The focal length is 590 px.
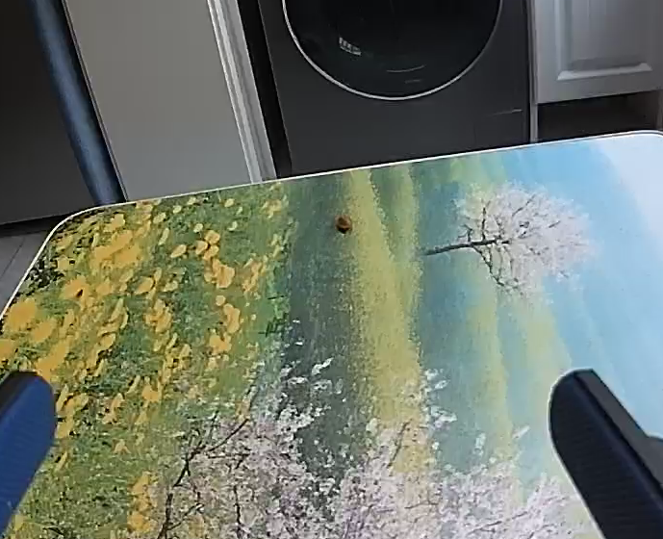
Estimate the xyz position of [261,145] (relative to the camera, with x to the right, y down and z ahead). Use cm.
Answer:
(-16.6, -29.2, 137.2)

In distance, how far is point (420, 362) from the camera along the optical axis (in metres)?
0.327

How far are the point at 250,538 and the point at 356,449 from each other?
0.069 m

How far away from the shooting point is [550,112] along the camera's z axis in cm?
143.9

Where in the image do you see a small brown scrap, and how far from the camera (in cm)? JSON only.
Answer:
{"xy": [339, 222], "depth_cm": 44.7}

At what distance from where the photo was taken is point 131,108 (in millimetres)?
1222

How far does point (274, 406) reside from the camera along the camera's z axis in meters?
0.317

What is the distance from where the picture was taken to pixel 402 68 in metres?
1.250

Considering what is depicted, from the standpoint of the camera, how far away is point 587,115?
144.1cm

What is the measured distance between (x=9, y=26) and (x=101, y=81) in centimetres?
26.0

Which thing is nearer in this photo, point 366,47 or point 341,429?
point 341,429

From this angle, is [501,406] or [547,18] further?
[547,18]

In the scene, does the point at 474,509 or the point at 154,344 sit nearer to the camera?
the point at 474,509

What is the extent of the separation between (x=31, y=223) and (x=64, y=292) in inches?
49.05

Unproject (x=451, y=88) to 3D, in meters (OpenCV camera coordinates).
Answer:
(0.277, -0.407, 1.280)

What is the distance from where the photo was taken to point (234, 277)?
0.415m

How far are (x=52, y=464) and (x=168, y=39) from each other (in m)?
1.037

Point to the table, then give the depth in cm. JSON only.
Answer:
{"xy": [650, 285], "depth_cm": 33.6}

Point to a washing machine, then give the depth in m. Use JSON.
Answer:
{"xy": [390, 6], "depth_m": 1.162}

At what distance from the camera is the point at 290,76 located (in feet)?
4.129
